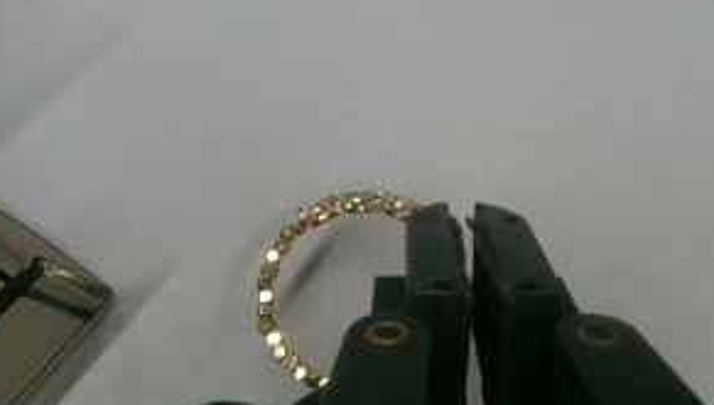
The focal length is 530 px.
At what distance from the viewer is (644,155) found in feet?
0.451

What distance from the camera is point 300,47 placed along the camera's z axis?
0.509 ft

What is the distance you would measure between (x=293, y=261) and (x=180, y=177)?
3.7 cm

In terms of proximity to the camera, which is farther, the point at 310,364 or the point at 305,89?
the point at 305,89

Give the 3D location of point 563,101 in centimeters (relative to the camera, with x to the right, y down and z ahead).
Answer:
(5.8, -2.8, 14.5)

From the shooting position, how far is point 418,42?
155 mm

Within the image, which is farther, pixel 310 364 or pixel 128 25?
pixel 128 25

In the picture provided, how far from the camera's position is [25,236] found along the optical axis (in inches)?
5.28

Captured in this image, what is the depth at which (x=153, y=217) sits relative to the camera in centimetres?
13.6

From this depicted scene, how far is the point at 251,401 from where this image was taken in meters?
0.117

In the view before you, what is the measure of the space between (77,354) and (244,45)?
9.0 cm

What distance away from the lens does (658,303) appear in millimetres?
122

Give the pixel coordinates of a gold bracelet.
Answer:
[293,281]

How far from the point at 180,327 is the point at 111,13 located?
96 millimetres

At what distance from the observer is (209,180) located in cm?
13.9

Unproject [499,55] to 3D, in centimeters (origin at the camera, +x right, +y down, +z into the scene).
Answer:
(4.1, -4.3, 15.2)

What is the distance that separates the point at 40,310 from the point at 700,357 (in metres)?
0.152
